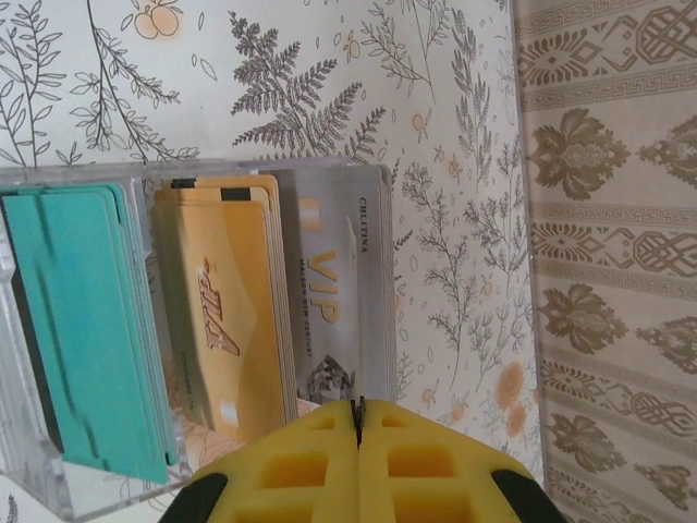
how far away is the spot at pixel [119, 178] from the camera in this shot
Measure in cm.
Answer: 11.6 centimetres.
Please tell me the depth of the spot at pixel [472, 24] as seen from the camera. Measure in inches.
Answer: 10.3 inches.
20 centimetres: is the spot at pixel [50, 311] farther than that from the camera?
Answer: No.
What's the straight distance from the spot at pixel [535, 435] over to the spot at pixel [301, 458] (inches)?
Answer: 15.5 inches.
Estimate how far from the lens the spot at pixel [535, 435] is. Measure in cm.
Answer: 39.6 centimetres.
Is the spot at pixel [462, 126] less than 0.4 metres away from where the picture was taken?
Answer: Yes.
